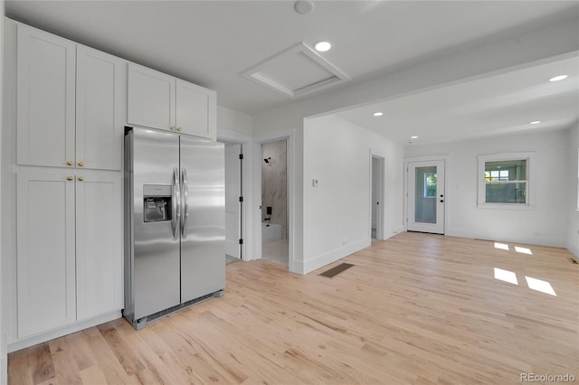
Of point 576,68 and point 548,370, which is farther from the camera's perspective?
point 576,68

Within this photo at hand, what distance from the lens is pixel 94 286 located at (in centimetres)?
216

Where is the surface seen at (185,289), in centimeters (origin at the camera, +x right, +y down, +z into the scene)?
(-108, 101, 254)

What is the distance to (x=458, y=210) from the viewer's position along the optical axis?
654 centimetres

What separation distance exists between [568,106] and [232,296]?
566 centimetres

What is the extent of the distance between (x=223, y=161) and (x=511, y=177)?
22.6ft

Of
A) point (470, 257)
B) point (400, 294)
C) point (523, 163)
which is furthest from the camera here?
point (523, 163)

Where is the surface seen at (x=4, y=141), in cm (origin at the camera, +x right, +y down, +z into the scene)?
(-204, -36, 175)

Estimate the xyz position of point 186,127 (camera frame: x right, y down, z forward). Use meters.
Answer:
(-1.16, -0.73, 2.76)

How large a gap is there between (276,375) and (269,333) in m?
0.50

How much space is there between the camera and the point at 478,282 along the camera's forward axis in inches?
130

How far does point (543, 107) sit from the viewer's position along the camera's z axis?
12.5ft

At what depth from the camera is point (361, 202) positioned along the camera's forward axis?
16.7 ft

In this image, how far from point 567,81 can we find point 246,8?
3.85 metres

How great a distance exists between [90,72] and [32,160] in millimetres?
872

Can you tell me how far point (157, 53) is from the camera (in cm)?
240

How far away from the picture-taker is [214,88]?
3178mm

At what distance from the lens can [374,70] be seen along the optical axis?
2676 millimetres

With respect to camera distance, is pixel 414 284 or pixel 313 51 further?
pixel 414 284

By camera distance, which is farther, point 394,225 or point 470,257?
point 394,225

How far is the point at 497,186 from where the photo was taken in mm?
6117

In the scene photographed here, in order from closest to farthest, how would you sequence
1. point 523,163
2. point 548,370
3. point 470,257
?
point 548,370 < point 470,257 < point 523,163

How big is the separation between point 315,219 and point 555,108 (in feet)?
13.8
